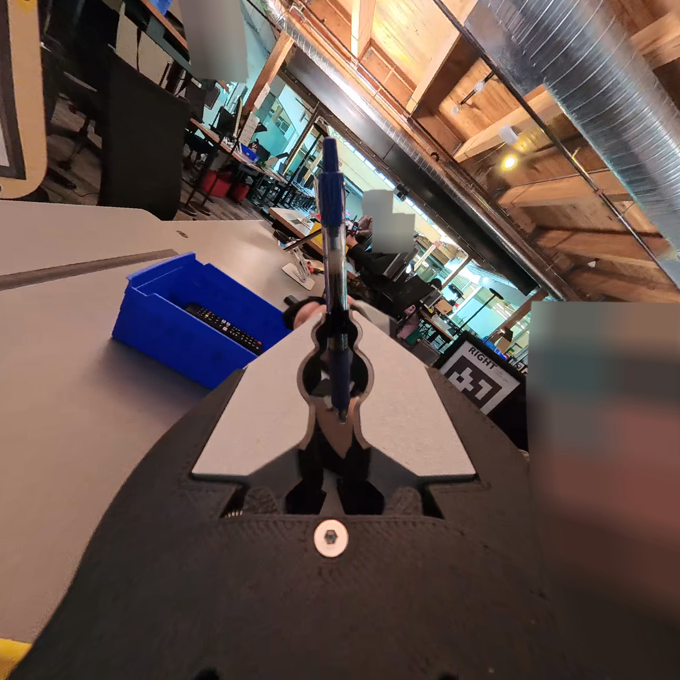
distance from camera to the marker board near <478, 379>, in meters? Somewhere near 0.910 m.
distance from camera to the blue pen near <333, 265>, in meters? Somewhere near 0.125 m.
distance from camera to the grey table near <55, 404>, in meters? Somewhere near 0.297 m.
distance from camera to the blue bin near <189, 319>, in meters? Somewhere near 0.388 m.
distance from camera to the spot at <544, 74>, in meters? Somewhere near 1.939 m.
